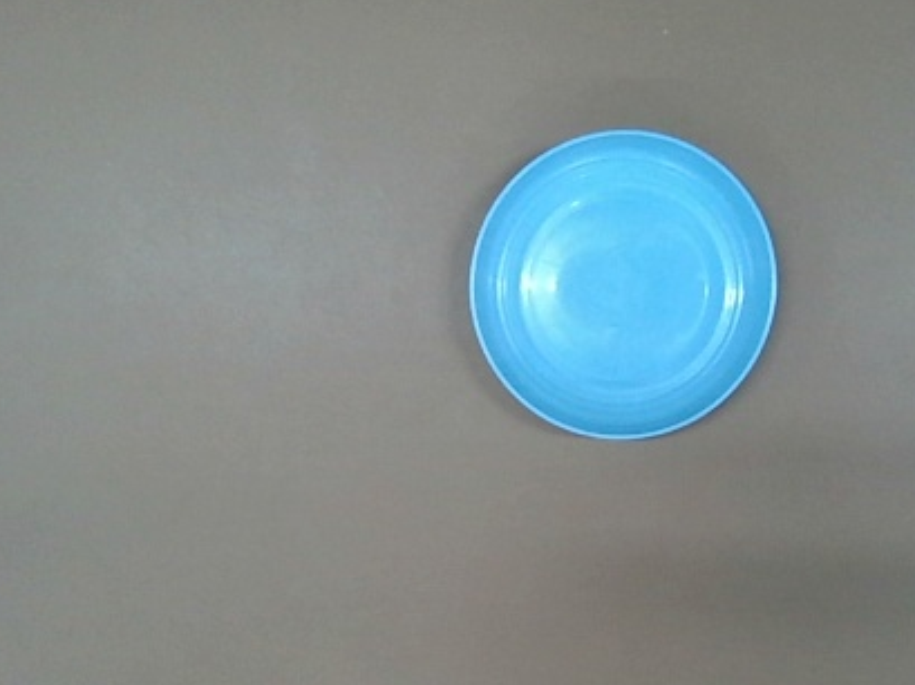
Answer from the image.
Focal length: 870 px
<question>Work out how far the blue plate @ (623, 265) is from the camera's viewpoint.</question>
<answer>58.2 cm, roughly.</answer>
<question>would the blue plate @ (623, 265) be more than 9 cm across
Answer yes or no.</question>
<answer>yes</answer>
